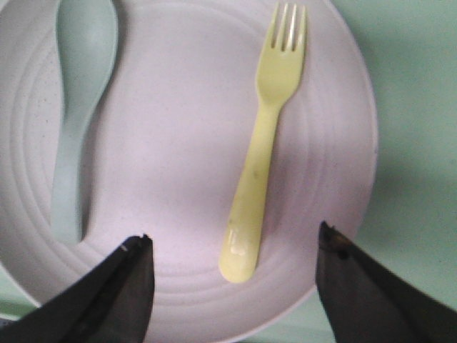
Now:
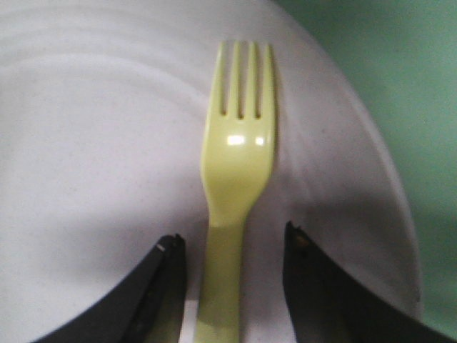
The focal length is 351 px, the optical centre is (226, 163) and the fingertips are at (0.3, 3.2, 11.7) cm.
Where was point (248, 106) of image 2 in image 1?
[288, 44]
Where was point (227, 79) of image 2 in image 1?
[277, 26]
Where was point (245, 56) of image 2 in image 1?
[291, 13]
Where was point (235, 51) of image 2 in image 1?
[285, 9]
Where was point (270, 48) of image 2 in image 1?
[305, 9]
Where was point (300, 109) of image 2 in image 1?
[319, 48]
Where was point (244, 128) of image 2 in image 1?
[284, 57]
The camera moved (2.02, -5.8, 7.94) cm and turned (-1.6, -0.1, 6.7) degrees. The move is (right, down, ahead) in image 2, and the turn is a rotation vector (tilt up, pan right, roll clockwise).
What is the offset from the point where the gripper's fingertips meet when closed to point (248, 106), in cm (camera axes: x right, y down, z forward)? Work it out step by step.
Match in image 1: (288, 44)
Lens distortion: small
With the camera's turn undone = (288, 44) rotated by (1.6, 0.1, -6.7) degrees = (274, 26)
Shift in y = 26 - 106 = -80 px
Pixels from centre = 26 - 163 = -137 px
Depth = (focal length * move down - pixels from centre * move ahead) / shift = (351 * (-5.8) - (-137) * 7.94) / (-80) = (-2035.8 - (-1087.78)) / (-80) = -948.02 / (-80) = 11.9 cm
Right of the camera = (x - centre x) * depth / focal length = (248 - 226) * 11.9 / 351 = 0.7 cm
Down from the camera = (y - centre y) * depth / focal length = (106 - 163) * 11.9 / 351 = -1.9 cm
Offset = (right, down, depth) - fingertips = (0.7, -1.9, 11.9) - (0.3, 3.2, 11.7) = (0.4, -5.1, 0.2) cm
Between the fingers? no
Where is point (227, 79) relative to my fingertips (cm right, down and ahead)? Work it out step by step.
Match in image 1: (277, 26)
Lens distortion: small
With the camera's turn undone = (277, 26) rotated by (1.6, 0.1, -6.7) degrees = (261, 9)
Shift in y = 9 - 79 = -70 px
Pixels from centre = 9 - 163 = -154 px
Depth = (focal length * move down - pixels from centre * move ahead) / shift = (351 * (-5.8) - (-154) * 7.94) / (-70) = (-2035.8 - (-1222.76)) / (-70) = -813.04 / (-70) = 11.6 cm
Right of the camera = (x - centre x) * depth / focal length = (227 - 226) * 11.6 / 351 = 0.0 cm
Down from the camera = (y - centre y) * depth / focal length = (79 - 163) * 11.6 / 351 = -2.8 cm
Offset = (right, down, depth) - fingertips = (0.0, -2.8, 11.6) - (0.3, 3.2, 11.7) = (-0.3, -6.0, -0.1) cm
Between the fingers? no
